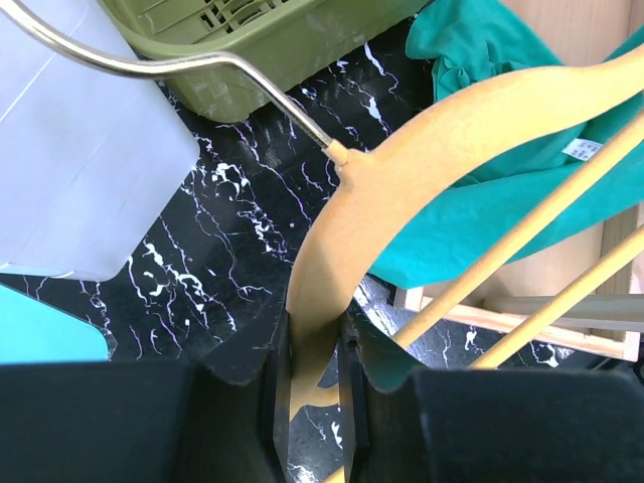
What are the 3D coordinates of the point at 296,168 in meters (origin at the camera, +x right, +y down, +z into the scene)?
(-0.031, -0.088, 0.453)

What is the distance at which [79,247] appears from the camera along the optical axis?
0.342m

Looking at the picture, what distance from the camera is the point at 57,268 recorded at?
0.332m

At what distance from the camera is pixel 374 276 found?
1.438 ft

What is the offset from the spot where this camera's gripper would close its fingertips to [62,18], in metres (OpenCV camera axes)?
(-0.140, -0.143, 0.063)

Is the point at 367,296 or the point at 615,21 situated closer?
the point at 367,296

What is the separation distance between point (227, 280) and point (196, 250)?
0.161 ft

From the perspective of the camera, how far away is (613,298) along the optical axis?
0.241 meters

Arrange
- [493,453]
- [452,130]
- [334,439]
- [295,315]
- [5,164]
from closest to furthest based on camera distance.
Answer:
[493,453] → [452,130] → [295,315] → [5,164] → [334,439]

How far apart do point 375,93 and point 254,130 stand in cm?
15.2

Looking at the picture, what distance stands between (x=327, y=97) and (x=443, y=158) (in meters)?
0.401

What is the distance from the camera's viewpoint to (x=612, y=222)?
1.445 feet

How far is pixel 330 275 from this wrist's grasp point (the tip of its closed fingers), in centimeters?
4.0

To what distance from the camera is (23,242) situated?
279mm

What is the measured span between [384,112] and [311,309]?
0.400 metres

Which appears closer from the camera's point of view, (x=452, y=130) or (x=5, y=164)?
(x=452, y=130)

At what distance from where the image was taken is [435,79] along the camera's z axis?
41.3 cm

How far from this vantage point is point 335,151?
9.6 cm

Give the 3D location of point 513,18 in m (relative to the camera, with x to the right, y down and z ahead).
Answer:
(0.216, -0.257, 0.439)

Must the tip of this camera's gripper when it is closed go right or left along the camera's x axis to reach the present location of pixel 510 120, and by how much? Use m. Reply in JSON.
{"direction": "right", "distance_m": 0.048}

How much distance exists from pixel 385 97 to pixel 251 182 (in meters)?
0.191

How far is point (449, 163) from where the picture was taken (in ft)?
0.320

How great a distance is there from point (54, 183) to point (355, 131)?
30.9 centimetres

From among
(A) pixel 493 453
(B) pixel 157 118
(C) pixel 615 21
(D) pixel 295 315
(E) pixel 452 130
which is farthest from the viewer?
(C) pixel 615 21

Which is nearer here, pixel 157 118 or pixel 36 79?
pixel 36 79

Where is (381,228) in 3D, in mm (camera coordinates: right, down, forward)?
(16, -4, 105)

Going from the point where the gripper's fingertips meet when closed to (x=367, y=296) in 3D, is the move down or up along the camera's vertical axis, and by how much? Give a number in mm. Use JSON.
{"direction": "down", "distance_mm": 37}
